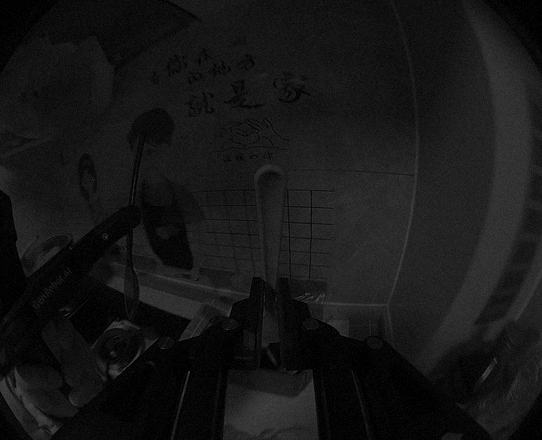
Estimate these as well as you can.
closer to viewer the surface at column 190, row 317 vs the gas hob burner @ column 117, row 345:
gas hob burner @ column 117, row 345
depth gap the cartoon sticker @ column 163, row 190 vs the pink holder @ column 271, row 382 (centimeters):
16.1
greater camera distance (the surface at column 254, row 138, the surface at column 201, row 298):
surface at column 201, row 298
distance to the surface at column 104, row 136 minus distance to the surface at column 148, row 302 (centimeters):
-12.7
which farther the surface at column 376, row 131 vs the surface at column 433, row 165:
surface at column 376, row 131
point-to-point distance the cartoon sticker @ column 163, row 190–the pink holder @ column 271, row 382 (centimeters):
45.2
